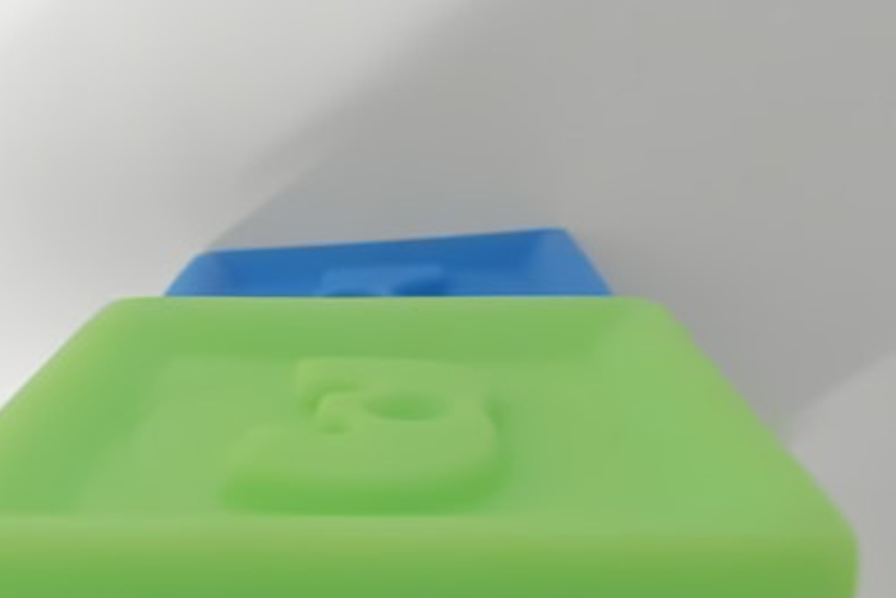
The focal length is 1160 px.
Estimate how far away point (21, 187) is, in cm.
16.3
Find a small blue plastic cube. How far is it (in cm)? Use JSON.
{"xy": [522, 263], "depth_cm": 15.3}
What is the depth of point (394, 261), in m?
0.157
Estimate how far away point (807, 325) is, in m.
0.168
